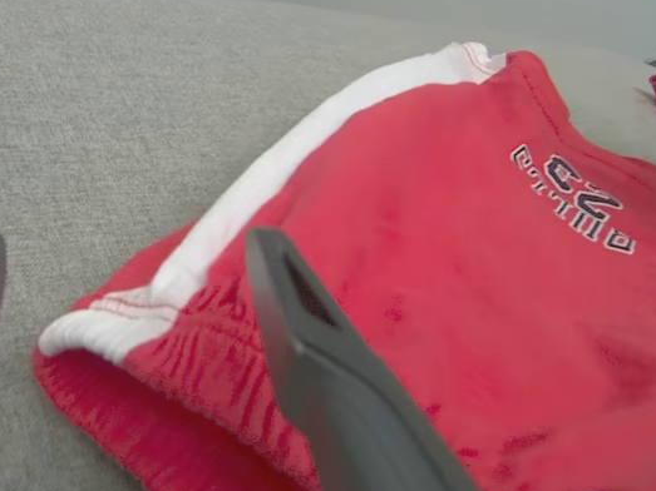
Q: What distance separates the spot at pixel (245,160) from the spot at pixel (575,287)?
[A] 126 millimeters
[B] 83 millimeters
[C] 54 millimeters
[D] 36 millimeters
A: A
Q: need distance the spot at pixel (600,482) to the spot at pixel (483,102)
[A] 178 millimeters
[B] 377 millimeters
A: A
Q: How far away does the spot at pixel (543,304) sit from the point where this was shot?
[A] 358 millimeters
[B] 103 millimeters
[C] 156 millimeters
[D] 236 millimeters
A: D
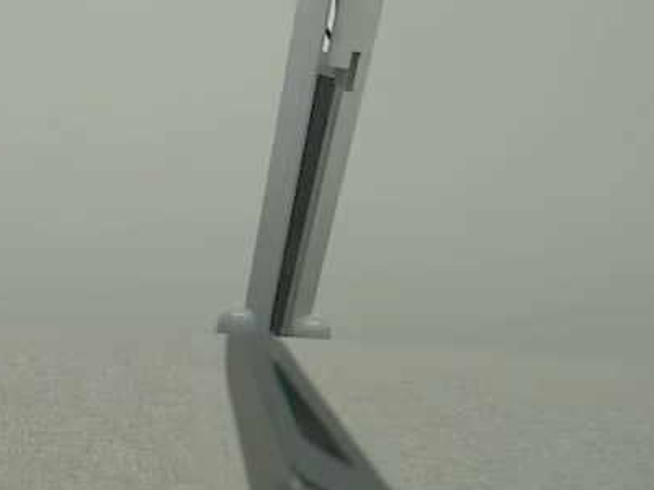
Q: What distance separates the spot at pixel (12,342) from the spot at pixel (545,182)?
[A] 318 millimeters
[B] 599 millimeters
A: B
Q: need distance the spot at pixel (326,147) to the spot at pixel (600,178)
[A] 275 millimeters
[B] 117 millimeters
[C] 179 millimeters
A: A
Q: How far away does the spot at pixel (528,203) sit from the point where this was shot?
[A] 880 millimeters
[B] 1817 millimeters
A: A
